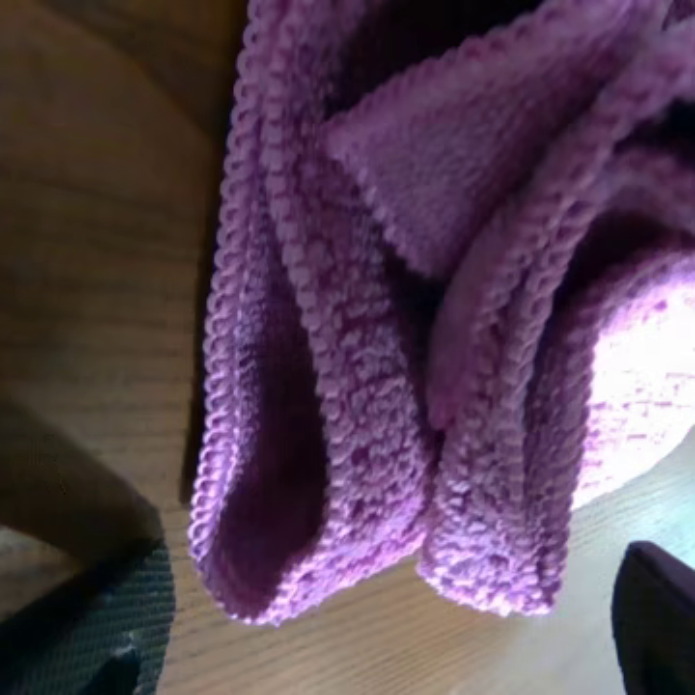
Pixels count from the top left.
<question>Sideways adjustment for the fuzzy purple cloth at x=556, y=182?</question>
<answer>Maybe 17 millimetres right.</answer>
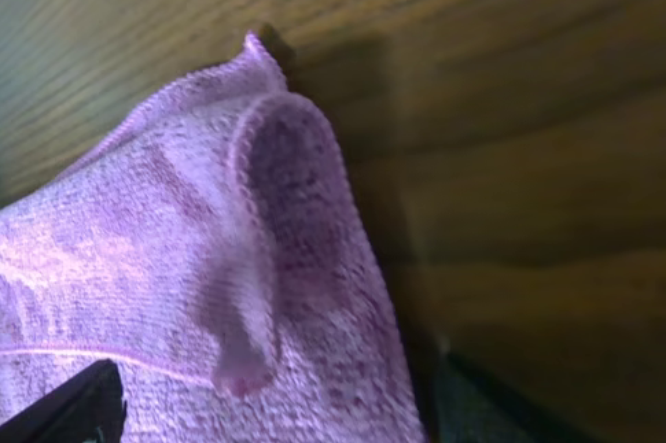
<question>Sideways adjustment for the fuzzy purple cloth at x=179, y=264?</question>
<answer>Maybe 25 millimetres left.</answer>
